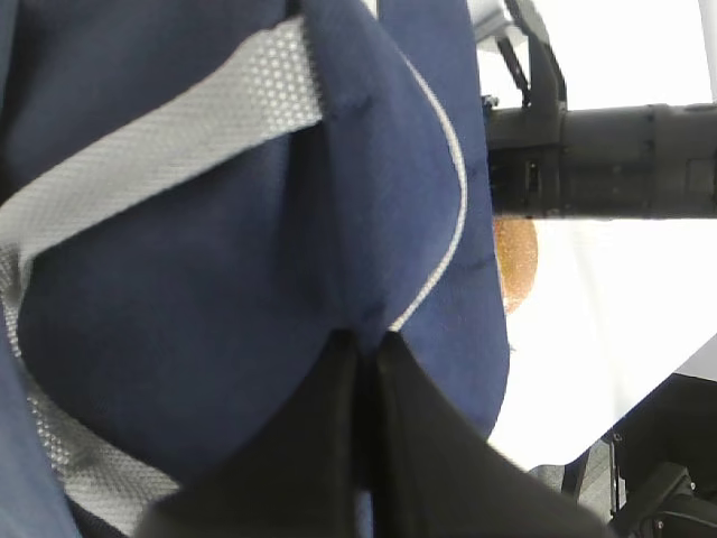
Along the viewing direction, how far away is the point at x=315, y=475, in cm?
6.5 centimeters from the camera.

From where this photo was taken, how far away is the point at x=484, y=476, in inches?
The camera is 2.6 inches from the point at x=484, y=476.

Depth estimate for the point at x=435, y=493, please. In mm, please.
The depth is 62 millimeters.

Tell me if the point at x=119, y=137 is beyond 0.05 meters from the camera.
yes

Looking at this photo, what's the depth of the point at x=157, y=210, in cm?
About 11.9 centimeters from the camera.

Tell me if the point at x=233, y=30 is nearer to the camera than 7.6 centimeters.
no

